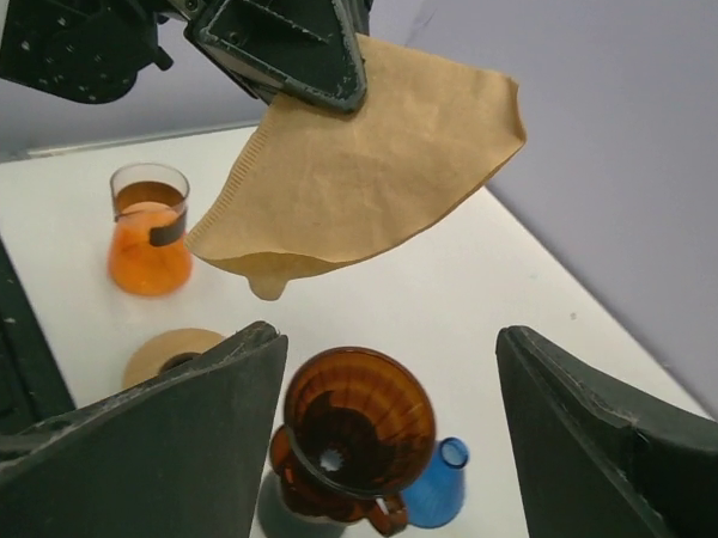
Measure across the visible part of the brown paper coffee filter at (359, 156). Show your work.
Actual span ≈ 12.5 cm
Opposite edges: (213, 265), (479, 69)
Span in the image = √((479 − 213)² + (265 − 69)²) = 330 px
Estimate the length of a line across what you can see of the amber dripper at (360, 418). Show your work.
Actual span ≈ 11.8 cm
Opposite edges: (330, 519), (381, 353)
Span in the image = √((381 − 330)² + (519 − 353)²) = 174 px
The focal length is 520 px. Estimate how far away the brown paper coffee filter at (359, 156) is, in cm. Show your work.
Distance from the camera = focal length × actual span / span in the image = 520 × 12.5 / 330 = 19.7 cm
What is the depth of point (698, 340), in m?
0.737
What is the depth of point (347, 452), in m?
0.398
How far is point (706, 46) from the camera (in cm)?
62.2
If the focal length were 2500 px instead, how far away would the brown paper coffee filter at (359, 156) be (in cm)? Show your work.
Distance from the camera = focal length × actual span / span in the image = 2500 × 12.5 / 330 = 94.7 cm
